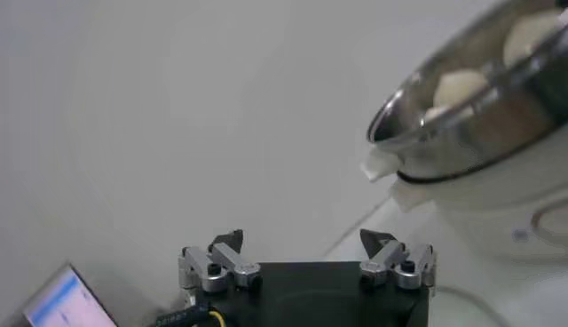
deeper object, point (384, 47) vs the baozi at (461, 88): point (384, 47)
d(point (384, 47), the baozi at (461, 88)): 31.5 centimeters
point (549, 145) range from camera: 25.2 centimeters
